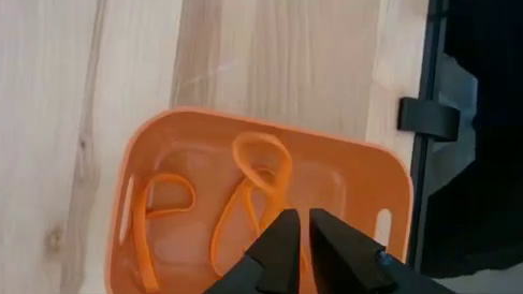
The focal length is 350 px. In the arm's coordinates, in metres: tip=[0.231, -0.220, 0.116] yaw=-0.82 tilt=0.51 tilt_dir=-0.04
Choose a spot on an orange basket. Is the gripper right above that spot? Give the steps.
Orange basket: at (195, 234)
Going straight down, the gripper lands at: (217, 197)
Gap right in the image ≈ -0.013 m
Gap up in the image ≈ -0.022 m
Image right, in the arm's axes = (cos(yaw), sin(yaw)) = (cos(-0.82), sin(-0.82)) = (0.682, -0.731)
Image up, in the arm's axes = (-sin(yaw), cos(yaw)) = (0.731, 0.682)
Move = gap right × image right + gap up × image up = -0.013 × (0.682, -0.731) + (-0.022) × (0.731, 0.682) = (-0.025, -0.006) m
Goal = tip + move = (0.231, -0.220) + (-0.025, -0.006) = (0.206, -0.226) m
Distance to move = √((-0.025)² + (-0.006)²) = 0.026 m
Lined up (within 0.02 m)? 0.026 ≥ 0.02, so no
